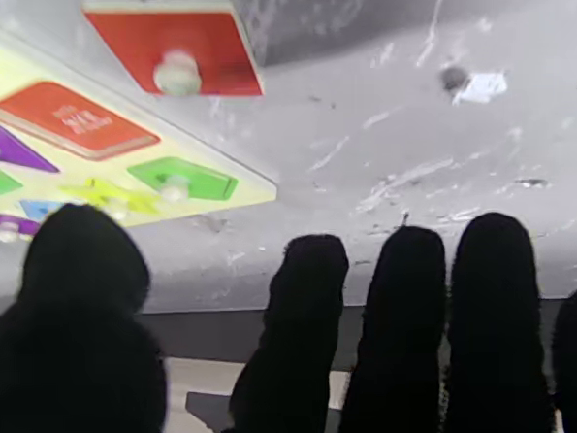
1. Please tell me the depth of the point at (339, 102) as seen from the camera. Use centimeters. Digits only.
18.9
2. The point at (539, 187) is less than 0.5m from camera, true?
yes
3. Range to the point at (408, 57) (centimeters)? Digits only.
16.3
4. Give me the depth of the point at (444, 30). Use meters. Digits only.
0.149
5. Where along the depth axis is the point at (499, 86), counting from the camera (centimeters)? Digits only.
17.0
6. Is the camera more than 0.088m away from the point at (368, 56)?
yes
